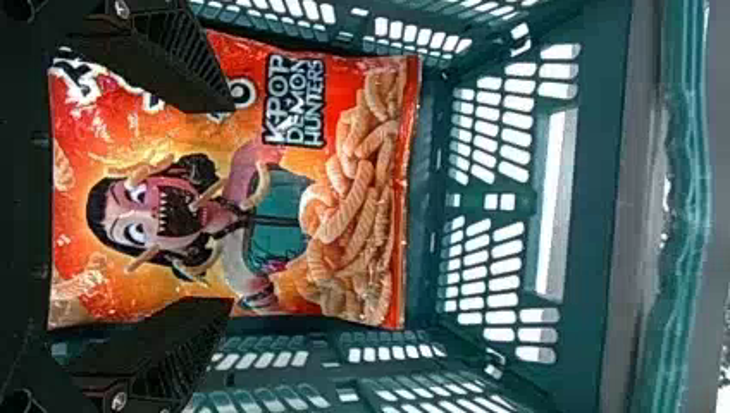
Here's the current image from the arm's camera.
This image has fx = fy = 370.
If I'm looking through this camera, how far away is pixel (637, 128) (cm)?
13.4 cm

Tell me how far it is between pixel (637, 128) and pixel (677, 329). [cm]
7.1 cm

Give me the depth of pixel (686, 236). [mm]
122 mm

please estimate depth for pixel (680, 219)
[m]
0.123 m

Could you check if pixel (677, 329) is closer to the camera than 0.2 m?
yes

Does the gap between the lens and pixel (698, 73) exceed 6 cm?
yes

